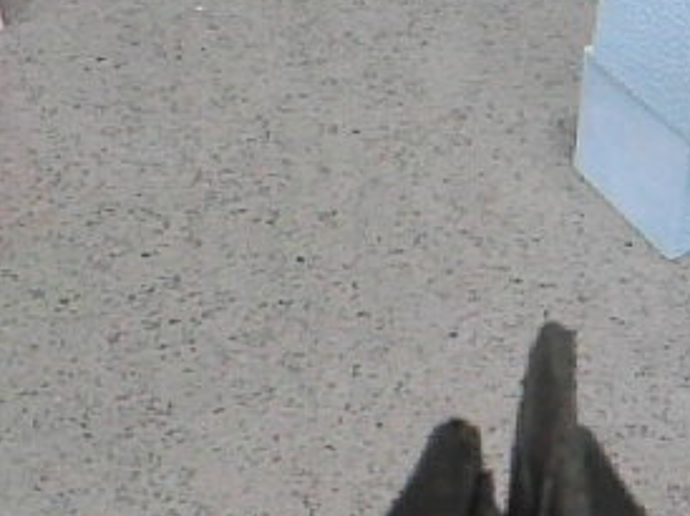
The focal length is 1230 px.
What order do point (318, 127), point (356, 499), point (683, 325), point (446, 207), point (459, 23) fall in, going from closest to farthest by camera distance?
1. point (356, 499)
2. point (683, 325)
3. point (446, 207)
4. point (318, 127)
5. point (459, 23)

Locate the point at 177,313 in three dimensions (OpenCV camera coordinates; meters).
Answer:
(-0.056, 0.019, 0.431)

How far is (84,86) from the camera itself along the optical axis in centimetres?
52.0

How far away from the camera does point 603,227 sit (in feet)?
1.467

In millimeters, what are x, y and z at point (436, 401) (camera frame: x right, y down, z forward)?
(29, 46, 398)

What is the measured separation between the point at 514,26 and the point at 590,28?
0.110 feet

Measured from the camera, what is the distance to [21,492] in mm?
386

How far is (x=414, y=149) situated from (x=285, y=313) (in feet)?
0.310

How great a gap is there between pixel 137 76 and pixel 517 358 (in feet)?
0.693

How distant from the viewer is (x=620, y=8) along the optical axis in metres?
0.393

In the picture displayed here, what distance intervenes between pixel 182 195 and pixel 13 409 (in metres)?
0.104

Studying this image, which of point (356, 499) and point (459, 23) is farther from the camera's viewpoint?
point (459, 23)

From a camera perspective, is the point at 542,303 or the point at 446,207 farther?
the point at 446,207

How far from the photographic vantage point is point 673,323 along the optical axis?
0.413m

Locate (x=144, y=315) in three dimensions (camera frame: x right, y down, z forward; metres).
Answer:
(-0.066, 0.019, 0.431)

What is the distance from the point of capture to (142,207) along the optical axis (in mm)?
468

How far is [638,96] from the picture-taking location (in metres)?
0.406

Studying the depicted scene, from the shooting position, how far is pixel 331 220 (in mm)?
457

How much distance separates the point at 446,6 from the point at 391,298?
17.7 centimetres

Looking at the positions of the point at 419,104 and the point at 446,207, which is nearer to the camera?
the point at 446,207

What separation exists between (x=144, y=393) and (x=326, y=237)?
8.7cm

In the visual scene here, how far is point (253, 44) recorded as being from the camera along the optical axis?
0.536 metres

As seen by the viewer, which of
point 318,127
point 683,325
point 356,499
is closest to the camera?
point 356,499
